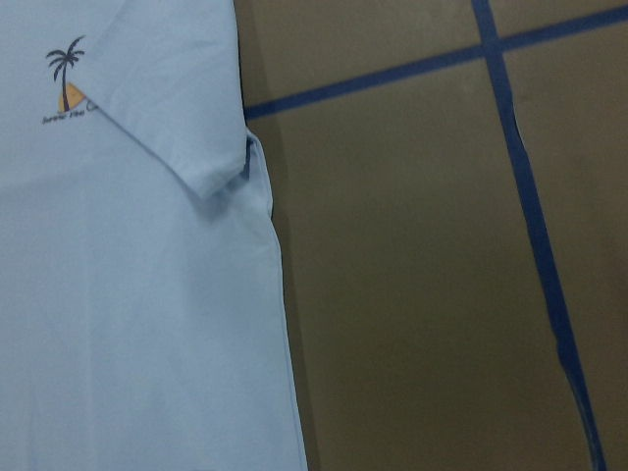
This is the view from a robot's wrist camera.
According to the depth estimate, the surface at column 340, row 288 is 282 mm from the camera.
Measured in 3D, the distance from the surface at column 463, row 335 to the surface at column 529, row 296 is 42 mm.
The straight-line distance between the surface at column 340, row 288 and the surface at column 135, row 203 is 159 mm.
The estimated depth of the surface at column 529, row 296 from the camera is 253 mm.
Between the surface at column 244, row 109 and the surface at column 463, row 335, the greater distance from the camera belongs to the surface at column 244, row 109.
